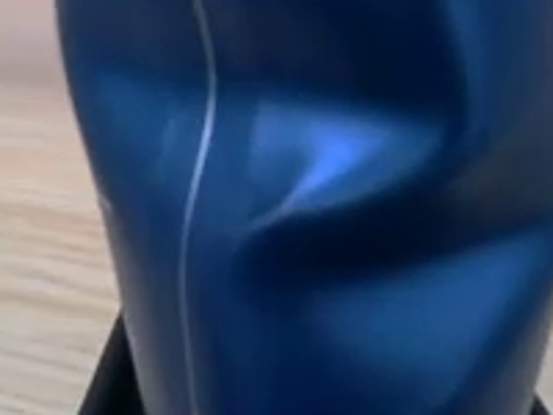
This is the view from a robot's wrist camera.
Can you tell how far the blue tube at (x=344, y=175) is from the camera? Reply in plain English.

The camera sees the blue tube at (x=344, y=175) at a depth of 5.2 cm.

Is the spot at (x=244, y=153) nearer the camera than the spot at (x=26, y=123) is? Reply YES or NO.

YES.

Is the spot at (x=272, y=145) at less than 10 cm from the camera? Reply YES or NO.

YES.

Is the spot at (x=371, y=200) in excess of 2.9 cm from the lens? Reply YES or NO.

YES.

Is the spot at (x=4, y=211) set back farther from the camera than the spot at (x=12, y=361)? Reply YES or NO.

YES.

